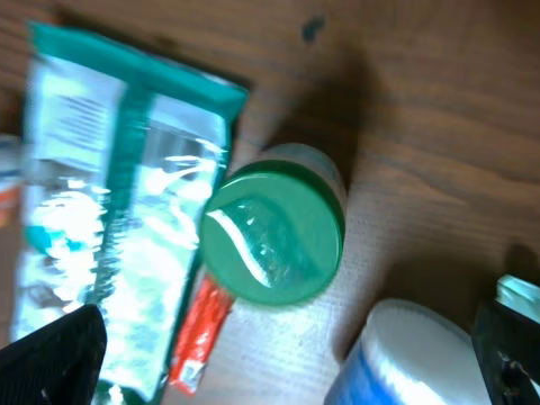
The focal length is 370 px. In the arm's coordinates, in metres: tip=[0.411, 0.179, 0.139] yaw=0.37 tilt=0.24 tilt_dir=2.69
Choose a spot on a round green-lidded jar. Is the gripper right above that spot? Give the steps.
Round green-lidded jar: at (275, 214)
Where the gripper would land: (307, 249)
Error right in the picture ≈ -0.014 m
Error up in the picture ≈ 0.015 m
Picture right, in the arm's axes = (cos(yaw), sin(yaw)) = (cos(0.37), sin(0.37)) = (0.932, 0.362)
Picture up, in the arm's axes = (-sin(yaw), cos(yaw)) = (-0.362, 0.932)
Move = error right × picture right + error up × picture up = -0.014 × (0.932, 0.362) + 0.015 × (-0.362, 0.932) = (-0.018, 0.009) m
Target = tip + move = (0.411, 0.179) + (-0.018, 0.009) = (0.393, 0.188) m
Length of the move = √((-0.018)² + 0.009²) = 0.02012 m
Lined up (within 0.02 m)? 0.02012 ≥ 0.02, so no
